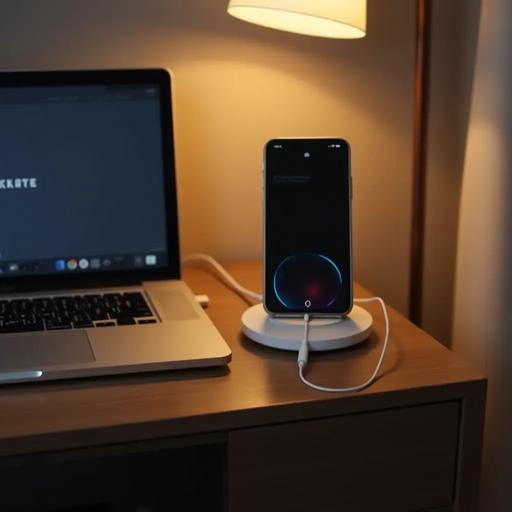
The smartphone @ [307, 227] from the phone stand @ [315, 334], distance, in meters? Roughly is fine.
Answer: Roughly 0.09 meters.
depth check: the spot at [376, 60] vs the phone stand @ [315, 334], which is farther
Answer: The spot at [376, 60] is the farther one.
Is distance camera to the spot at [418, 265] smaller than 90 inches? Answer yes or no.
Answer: yes
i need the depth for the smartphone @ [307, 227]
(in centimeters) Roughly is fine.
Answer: 90 centimeters or so.
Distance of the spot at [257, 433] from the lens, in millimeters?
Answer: Looks like 788 millimeters.
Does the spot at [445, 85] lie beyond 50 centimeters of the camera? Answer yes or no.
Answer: yes
